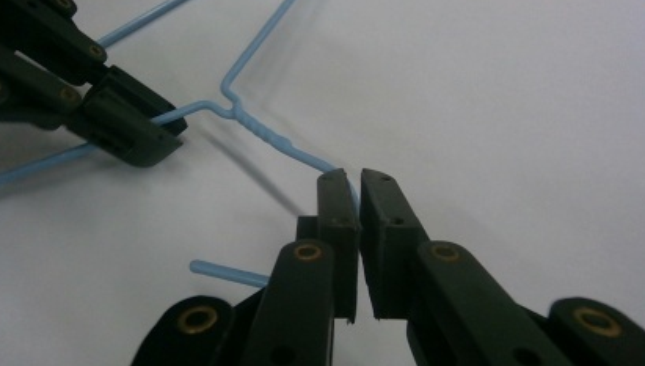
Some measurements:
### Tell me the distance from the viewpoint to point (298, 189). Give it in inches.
6.6

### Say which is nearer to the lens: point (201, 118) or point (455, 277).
point (455, 277)

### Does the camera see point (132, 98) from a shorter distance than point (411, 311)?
nope

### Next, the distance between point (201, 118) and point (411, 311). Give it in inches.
5.9

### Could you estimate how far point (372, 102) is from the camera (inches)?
7.5

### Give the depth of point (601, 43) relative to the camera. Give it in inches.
8.2

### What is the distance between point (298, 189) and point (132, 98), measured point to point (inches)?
3.4

